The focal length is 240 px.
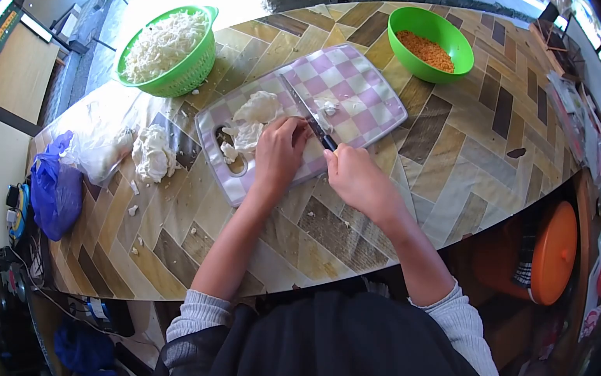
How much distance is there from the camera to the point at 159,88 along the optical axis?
35.9cm

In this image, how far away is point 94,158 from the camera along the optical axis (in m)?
0.383

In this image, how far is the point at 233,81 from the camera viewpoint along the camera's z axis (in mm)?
440

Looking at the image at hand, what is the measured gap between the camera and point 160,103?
0.447 meters

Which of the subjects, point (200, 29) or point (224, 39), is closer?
point (200, 29)

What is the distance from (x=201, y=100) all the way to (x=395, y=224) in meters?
0.419

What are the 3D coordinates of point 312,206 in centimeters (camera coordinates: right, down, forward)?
(2.0, 2.9, 38.2)

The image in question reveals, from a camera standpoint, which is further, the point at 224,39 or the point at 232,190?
the point at 224,39

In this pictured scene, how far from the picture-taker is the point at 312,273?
1.183 ft

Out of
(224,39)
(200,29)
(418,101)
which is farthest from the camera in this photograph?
(224,39)

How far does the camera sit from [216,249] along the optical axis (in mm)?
320

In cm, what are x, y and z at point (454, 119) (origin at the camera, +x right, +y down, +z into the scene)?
(32.1, -13.5, 40.2)

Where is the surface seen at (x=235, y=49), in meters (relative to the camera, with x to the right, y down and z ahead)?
(-0.138, -0.312, 0.460)

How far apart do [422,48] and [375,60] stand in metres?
0.119

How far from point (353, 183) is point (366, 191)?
18mm

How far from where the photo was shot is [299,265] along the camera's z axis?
36.5 cm

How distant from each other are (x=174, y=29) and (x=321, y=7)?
36.1 centimetres

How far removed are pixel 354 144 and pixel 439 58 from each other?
0.296 metres

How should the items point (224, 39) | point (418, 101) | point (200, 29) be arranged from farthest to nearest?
1. point (224, 39)
2. point (418, 101)
3. point (200, 29)

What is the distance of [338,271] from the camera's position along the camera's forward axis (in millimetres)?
359

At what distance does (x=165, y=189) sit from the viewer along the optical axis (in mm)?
402

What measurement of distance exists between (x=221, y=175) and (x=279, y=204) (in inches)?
4.31
